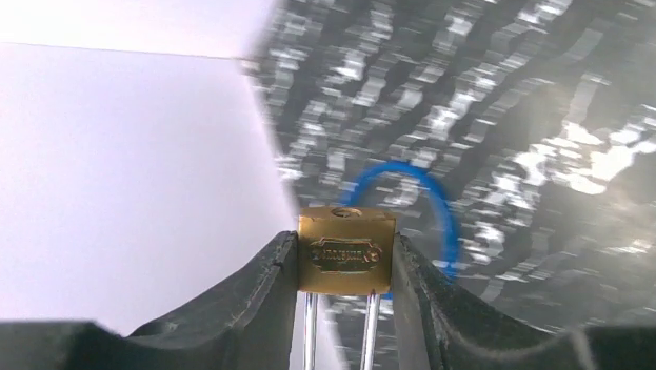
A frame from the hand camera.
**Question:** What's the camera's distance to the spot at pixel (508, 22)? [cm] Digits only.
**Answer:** 40.0

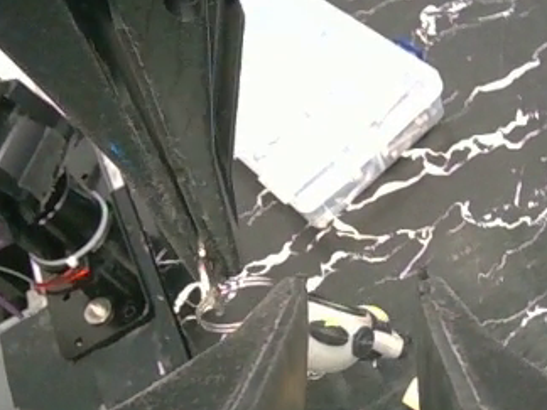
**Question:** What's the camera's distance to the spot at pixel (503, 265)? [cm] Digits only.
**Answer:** 44.4

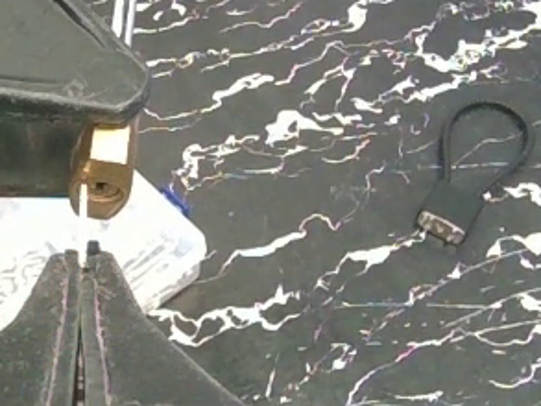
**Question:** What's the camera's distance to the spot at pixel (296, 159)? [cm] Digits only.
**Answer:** 61.1

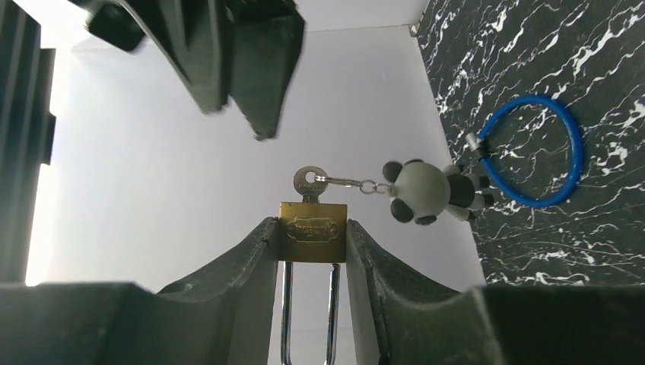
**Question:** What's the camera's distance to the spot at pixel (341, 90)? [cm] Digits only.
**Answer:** 87.5

